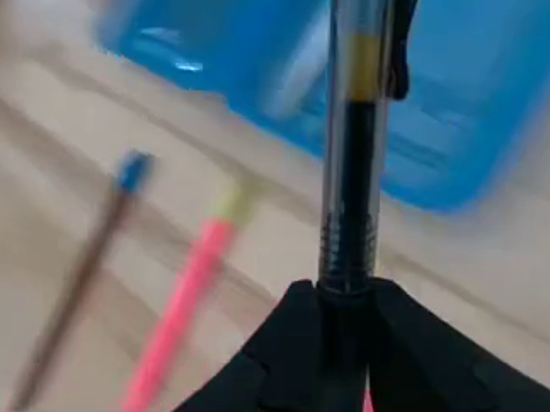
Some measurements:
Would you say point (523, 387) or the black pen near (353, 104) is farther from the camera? The black pen near (353, 104) is the more distant one.
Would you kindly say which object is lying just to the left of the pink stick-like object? A brown stick-like object with a blue end
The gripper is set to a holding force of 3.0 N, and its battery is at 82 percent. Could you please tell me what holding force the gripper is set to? 3.0 N
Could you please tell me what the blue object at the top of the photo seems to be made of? It seems to be made of plastic.
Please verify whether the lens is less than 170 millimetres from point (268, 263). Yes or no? no
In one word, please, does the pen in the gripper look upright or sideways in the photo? Upright
